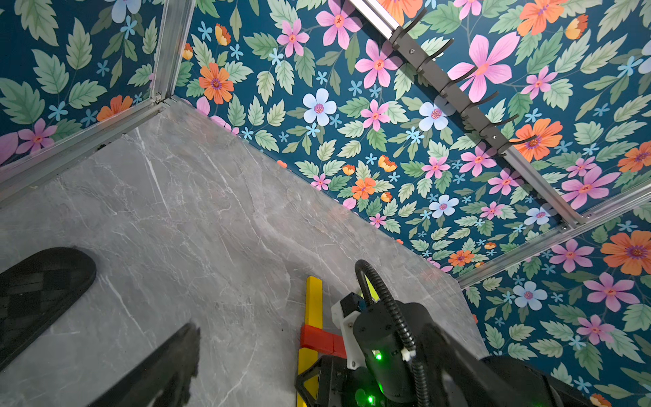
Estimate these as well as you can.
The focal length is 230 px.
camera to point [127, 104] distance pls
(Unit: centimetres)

roughly 48.3 cm

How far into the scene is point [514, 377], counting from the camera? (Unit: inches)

roughly 7.0 in

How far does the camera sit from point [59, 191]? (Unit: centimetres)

roughly 30.5 cm

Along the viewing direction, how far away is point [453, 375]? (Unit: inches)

roughly 3.0 in

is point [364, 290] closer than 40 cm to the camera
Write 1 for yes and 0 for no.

1

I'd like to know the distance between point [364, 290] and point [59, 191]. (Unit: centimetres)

roughly 41.4 cm

